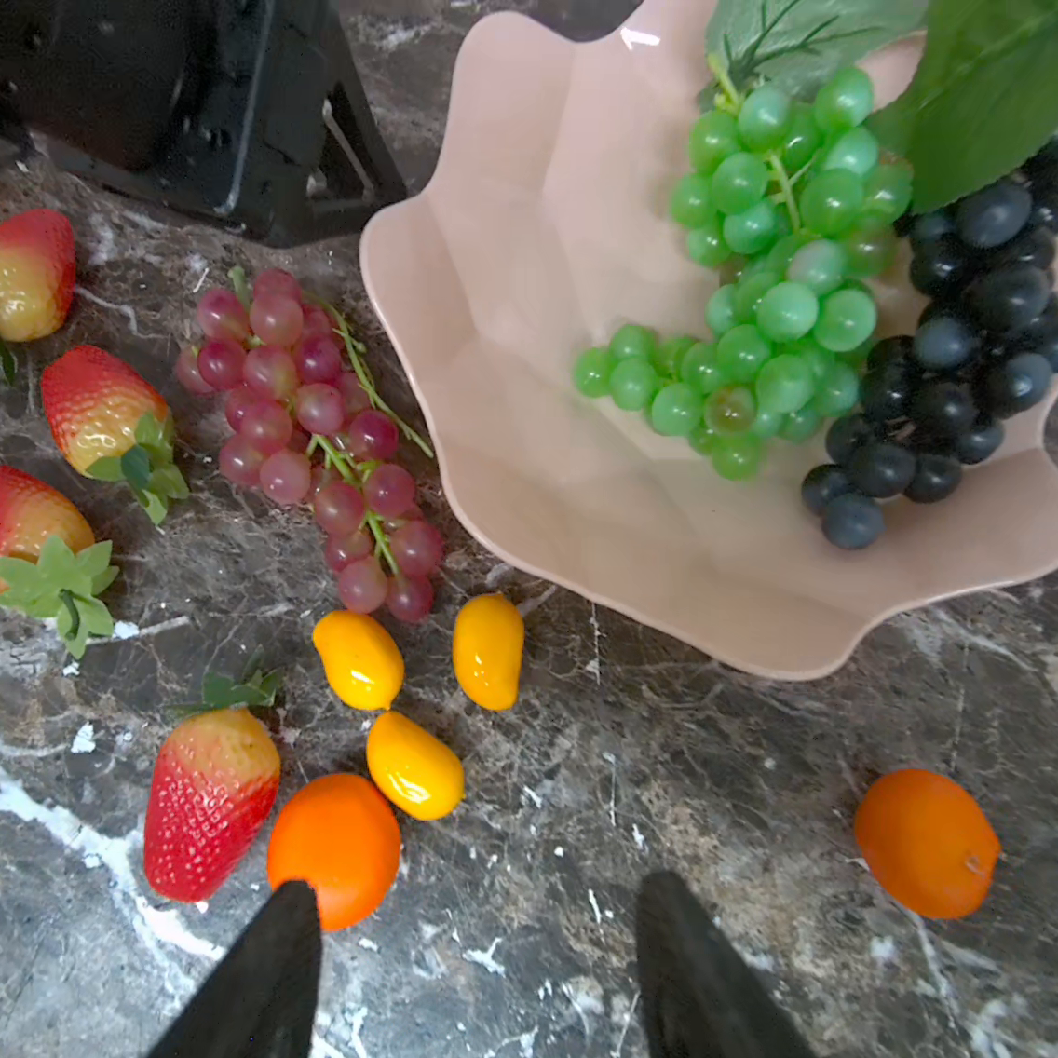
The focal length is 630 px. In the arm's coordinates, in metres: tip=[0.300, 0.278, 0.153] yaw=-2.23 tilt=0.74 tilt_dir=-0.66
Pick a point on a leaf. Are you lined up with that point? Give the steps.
Leaf: at (993, 90)
Going straight down, the gripper lands at: (473, 812)
Offset right in the image ≈ 0.154 m
Offset up in the image ≈ 0.195 m
Image right, in the arm's axes = (cos(yaw), sin(yaw)) = (cos(-2.23), sin(-2.23)) = (-0.612, -0.790)
Image up, in the arm's axes = (-sin(yaw), cos(yaw)) = (0.790, -0.612)
Move = offset right * image right + offset up * image up = 0.154 * (-0.612, -0.790) + 0.195 * (0.790, -0.612) = (0.060, -0.241) m
Goal = tip + move = (0.300, 0.278) + (0.060, -0.241) = (0.360, 0.037) m
Length of the move = sqrt(0.060^2 + (-0.241)^2) = 0.248 m
Lined up (within 0.02 m)? 0.248 >= 0.02, so no
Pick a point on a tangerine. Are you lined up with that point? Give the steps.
Tangerine: at (334, 840)
Going straight down, the gripper lands at: (473, 812)
Offset right in the image ≈ -0.044 m
Offset up in the image ≈ -0.005 m
Image right, in the arm's axes = (cos(yaw), sin(yaw)) = (cos(-2.23), sin(-2.23)) = (-0.612, -0.790)
Image up, in the arm's axes = (-sin(yaw), cos(yaw)) = (0.790, -0.612)
Move = offset right * image right + offset up * image up = -0.044 * (-0.612, -0.790) + (-0.005) * (0.790, -0.612) = (0.023, 0.038) m
Goal = tip + move = (0.300, 0.278) + (0.023, 0.038) = (0.323, 0.316) m
Length of the move = sqrt(0.023^2 + 0.038^2) = 0.044 m
Lined up (within 0.02 m)? 0.044 >= 0.02, so no
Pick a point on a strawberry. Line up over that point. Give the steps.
Strawberry: at (36, 561)
Going straight down, the gripper lands at: (473, 812)
Offset right in the image ≈ -0.152 m
Offset up in the image ≈ 0.080 m
Image right, in the arm's axes = (cos(yaw), sin(yaw)) = (cos(-2.23), sin(-2.23)) = (-0.612, -0.790)
Image up, in the arm's axes = (-sin(yaw), cos(yaw)) = (0.790, -0.612)
Move = offset right * image right + offset up * image up = -0.152 * (-0.612, -0.790) + 0.080 * (0.790, -0.612) = (0.156, 0.071) m
Goal = tip + move = (0.300, 0.278) + (0.156, 0.071) = (0.456, 0.349) m
Length of the move = sqrt(0.156^2 + 0.071^2) = 0.171 m
Lined up already (within 0.02 m)? 0.171 >= 0.02, so no
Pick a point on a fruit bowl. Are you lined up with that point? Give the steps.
Fruit bowl: at (533, 253)
Going straight down, the gripper lands at: (473, 812)
Offset right in the image ≈ 0.025 m
Offset up in the image ≈ 0.204 m
Image right, in the arm's axes = (cos(yaw), sin(yaw)) = (cos(-2.23), sin(-2.23)) = (-0.612, -0.790)
Image up, in the arm's axes = (-sin(yaw), cos(yaw)) = (0.790, -0.612)
Move = offset right * image right + offset up * image up = 0.025 * (-0.612, -0.790) + 0.204 * (0.790, -0.612) = (0.146, -0.145) m
Goal = tip + move = (0.300, 0.278) + (0.146, -0.145) = (0.446, 0.133) m
Length of the move = sqrt(0.146^2 + (-0.145)^2) = 0.206 m
Lined up (within 0.02 m)? 0.206 >= 0.02, so no
